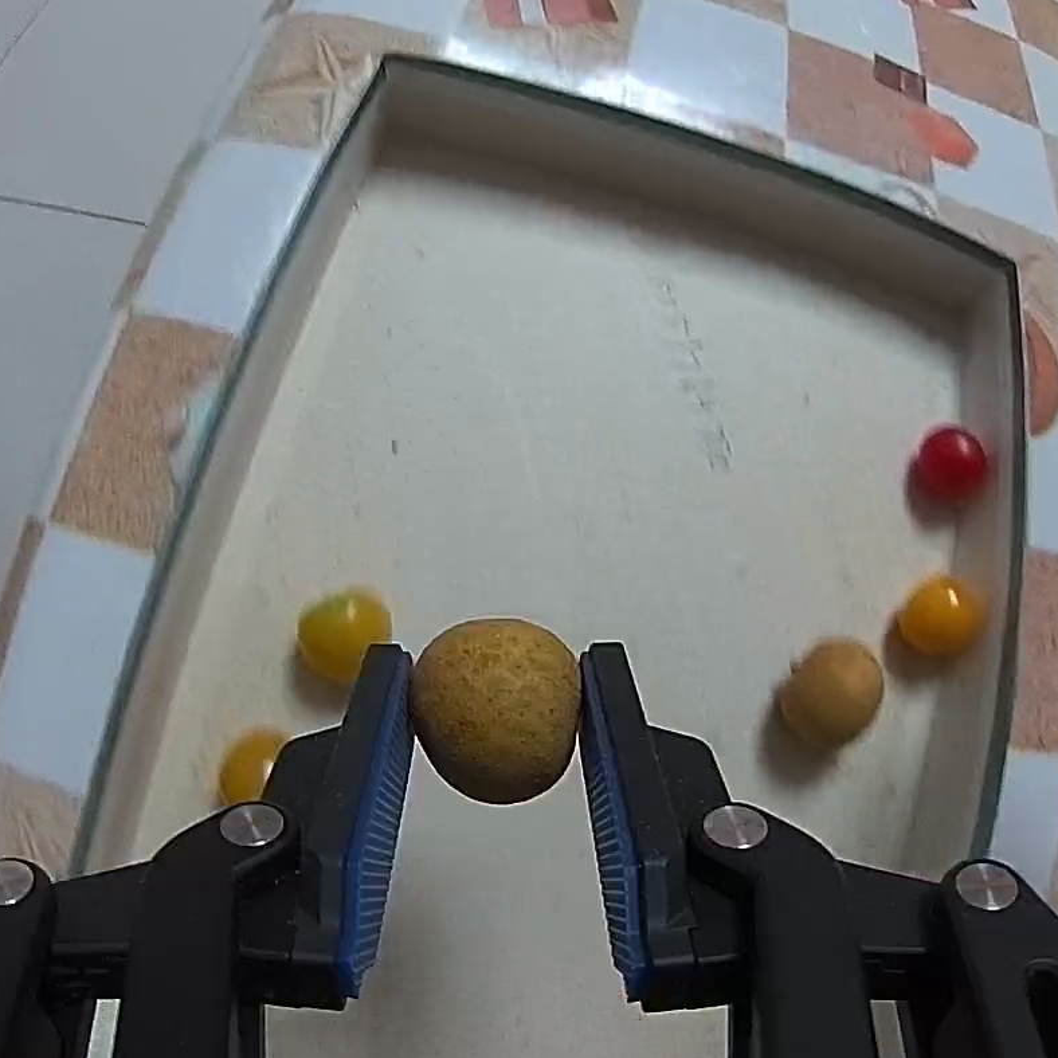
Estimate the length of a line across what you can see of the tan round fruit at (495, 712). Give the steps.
Actual size ≈ 2.6 cm
Endpoints: (495, 619), (495, 802)
Size in the image = 802 − 619 = 183 px
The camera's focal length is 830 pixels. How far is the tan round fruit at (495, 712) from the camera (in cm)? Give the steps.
Distance = focal length × actual size ÷ size in the image = 830 × 2.6 ÷ 183 = 11.8 cm
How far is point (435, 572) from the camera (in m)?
0.208
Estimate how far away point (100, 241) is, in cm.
87.7
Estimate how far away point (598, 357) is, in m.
0.231
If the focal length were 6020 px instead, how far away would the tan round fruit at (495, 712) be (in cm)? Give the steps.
Distance = focal length × actual size ÷ size in the image = 6020 × 2.6 ÷ 183 = 85.5 cm
